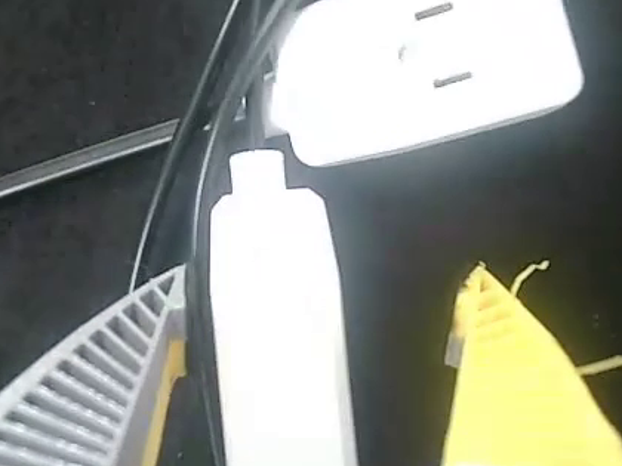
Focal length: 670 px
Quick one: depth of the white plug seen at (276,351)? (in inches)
That's 4.1 in.
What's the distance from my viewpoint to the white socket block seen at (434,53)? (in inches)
Around 4.5 in.
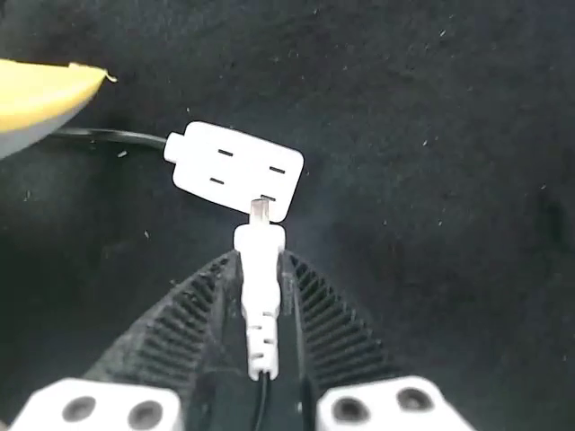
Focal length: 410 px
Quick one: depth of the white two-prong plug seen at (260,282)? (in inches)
That's 4.9 in.
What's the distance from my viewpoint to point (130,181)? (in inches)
Around 7.1 in.
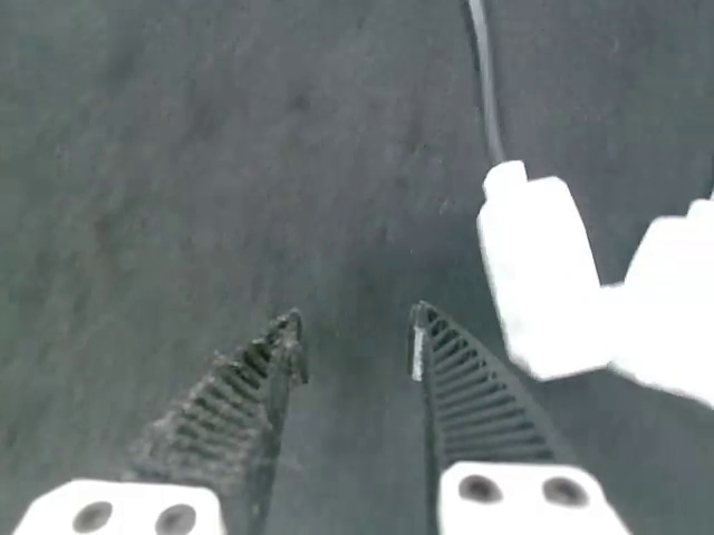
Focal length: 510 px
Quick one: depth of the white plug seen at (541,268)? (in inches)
That's 5.4 in.
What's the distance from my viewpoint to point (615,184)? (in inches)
Around 6.3 in.
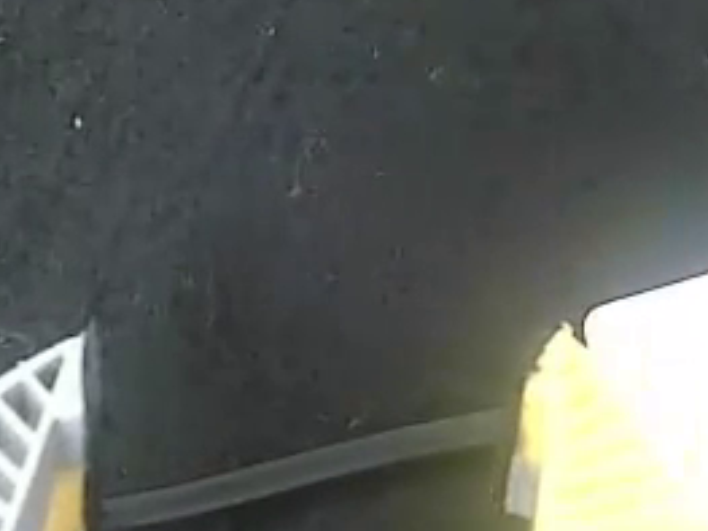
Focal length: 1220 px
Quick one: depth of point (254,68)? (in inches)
That's 7.5 in.
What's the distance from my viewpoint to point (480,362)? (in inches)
Around 7.4 in.
